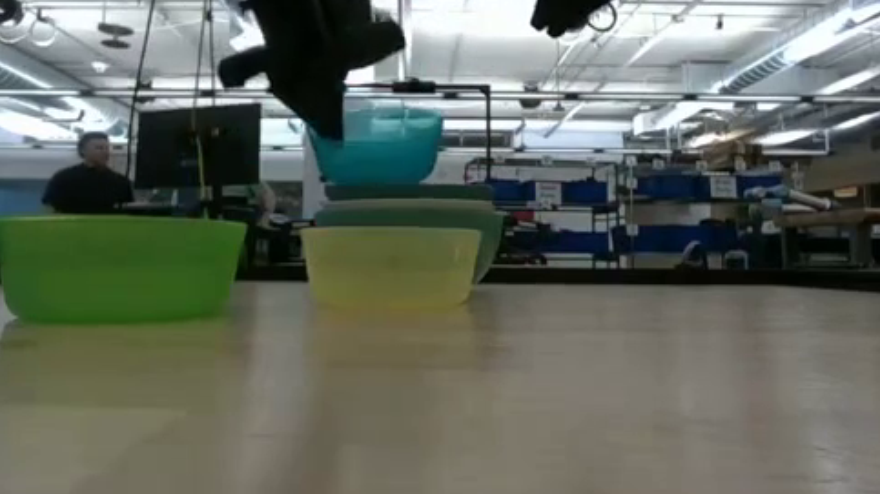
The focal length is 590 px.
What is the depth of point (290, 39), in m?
0.486
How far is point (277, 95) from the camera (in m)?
0.523
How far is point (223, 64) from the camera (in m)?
0.546
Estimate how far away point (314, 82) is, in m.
0.486
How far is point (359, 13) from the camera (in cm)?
53.8
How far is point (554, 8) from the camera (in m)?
0.465
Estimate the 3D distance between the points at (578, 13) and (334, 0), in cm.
20.6
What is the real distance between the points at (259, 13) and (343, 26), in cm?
7.2
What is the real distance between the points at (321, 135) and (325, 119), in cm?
2.6
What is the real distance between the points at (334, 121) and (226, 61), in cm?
11.5
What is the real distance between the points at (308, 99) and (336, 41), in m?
0.070
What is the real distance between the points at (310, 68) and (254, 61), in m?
0.069
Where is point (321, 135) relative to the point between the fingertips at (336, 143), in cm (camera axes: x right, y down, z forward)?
-1.2, -0.6, -0.8
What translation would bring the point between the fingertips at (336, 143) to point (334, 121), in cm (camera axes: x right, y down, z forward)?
0.1, -1.8, -1.9
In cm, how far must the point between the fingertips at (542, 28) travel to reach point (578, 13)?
3.3
